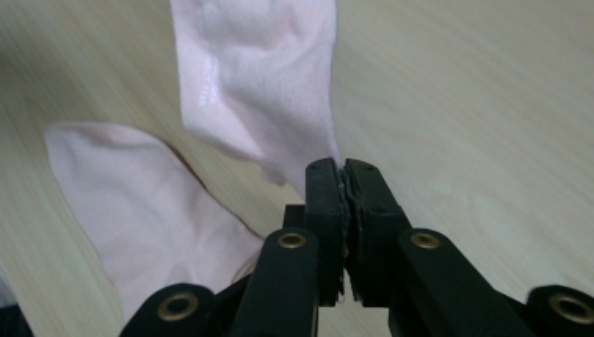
> camera to the table at x=50, y=248 distance pls
Measure in inches.
8.9
> How far does the camera sit from the cloth at x=253, y=63 (inches)?
4.5
> Is point x=76, y=11 more in the foreground than point x=177, y=121? True or false?
false
